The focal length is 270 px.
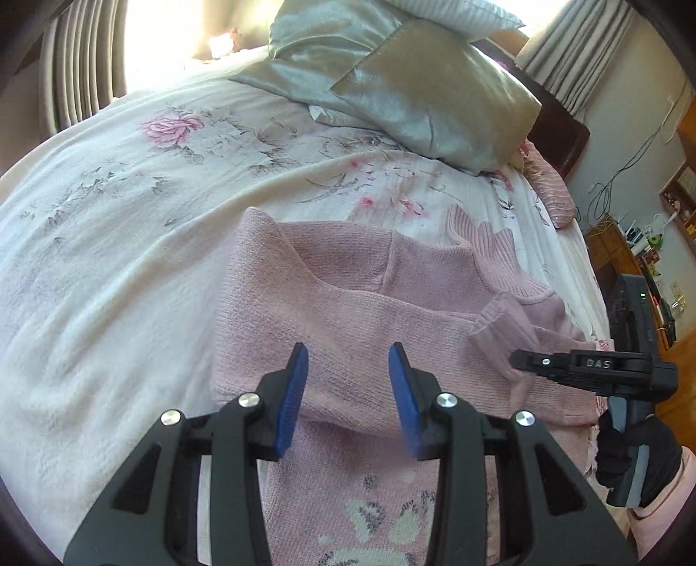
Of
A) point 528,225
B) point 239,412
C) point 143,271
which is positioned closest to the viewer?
point 239,412

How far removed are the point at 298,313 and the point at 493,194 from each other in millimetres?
526

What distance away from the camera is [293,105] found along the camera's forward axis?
45.1 cm

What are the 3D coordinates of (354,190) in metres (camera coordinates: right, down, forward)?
(0.007, -0.120, 0.324)

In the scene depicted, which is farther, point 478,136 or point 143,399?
point 478,136

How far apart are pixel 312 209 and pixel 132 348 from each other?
8.76 inches

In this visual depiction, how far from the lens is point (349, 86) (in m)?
0.402

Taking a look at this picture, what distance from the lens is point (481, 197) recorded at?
0.463 meters

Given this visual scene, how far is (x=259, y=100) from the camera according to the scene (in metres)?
0.398

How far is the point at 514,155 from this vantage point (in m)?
0.654

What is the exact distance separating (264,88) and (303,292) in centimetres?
50.2

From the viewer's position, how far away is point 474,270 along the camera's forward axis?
0.272 metres

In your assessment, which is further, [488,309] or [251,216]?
[488,309]

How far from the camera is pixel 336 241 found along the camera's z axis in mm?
251

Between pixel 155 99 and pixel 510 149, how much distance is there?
2.507 ft

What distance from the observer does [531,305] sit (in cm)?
28.9

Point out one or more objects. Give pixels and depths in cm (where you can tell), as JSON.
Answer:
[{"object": "bed", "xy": [109, 270]}, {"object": "pink sweater", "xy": [348, 313], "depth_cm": 21.6}]

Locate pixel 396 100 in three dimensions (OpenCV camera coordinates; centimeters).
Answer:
(9.1, -35.7, 42.1)
